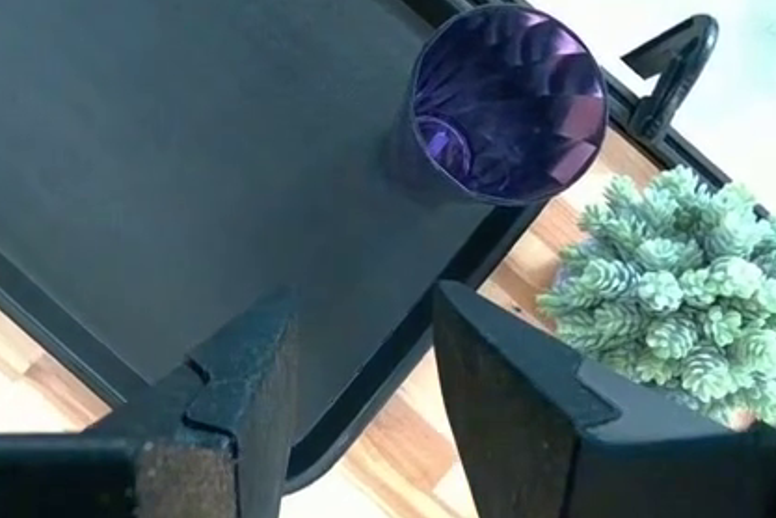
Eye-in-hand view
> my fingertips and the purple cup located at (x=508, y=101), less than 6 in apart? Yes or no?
no
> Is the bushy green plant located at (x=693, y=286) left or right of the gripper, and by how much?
right by 17.2 cm
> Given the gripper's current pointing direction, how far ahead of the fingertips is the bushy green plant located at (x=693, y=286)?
16.3 cm
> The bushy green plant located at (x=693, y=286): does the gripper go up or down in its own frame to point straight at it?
down
